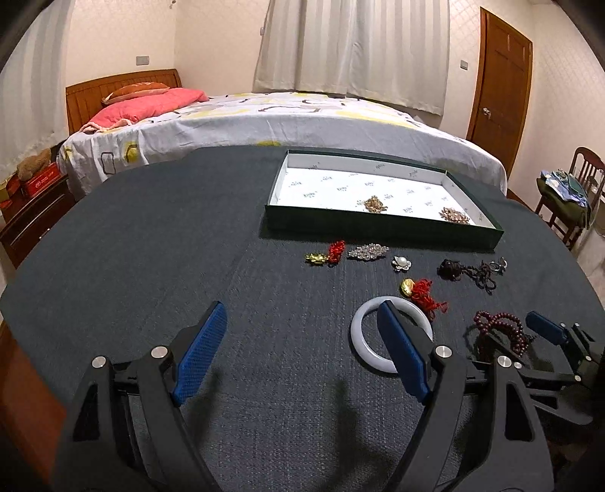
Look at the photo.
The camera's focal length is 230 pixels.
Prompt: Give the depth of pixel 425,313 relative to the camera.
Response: About 18.2 cm from the camera.

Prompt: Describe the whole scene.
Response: A table covered in dark grey cloth stands in a bedroom, with a shallow white-lined box and assorted jewellery and ornaments on it, including a pale ring-shaped bangle. Black gripper parts with blue pads reach in from the bottom and right edges. Behind the table are a bed with a red pillow, pale curtains, a brown door and a wooden chair.

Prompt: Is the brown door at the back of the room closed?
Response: Yes, the brown door is closed.

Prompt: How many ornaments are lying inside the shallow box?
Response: There are two ornaments inside the box.

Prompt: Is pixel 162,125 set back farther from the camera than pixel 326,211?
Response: Yes

